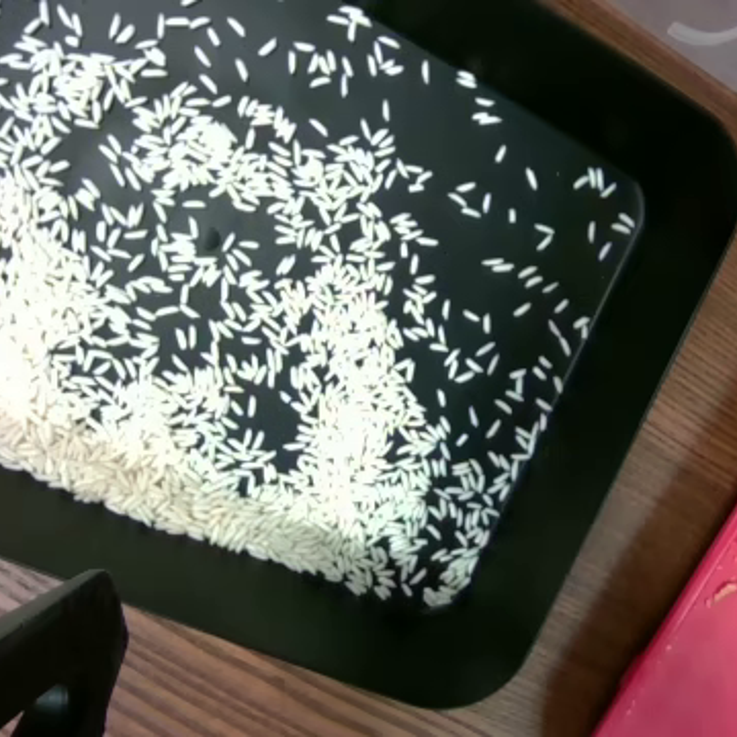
Q1. Find the gripper-frame vertical offset from the pointing axis to the black tray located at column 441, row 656.
A1. 10.0 centimeters down

Q2. Lateral offset, tool tip to the black tray?
A2. 0.2 centimeters to the left

Q3. Range to the black tray?
A3. approximately 20.8 centimeters

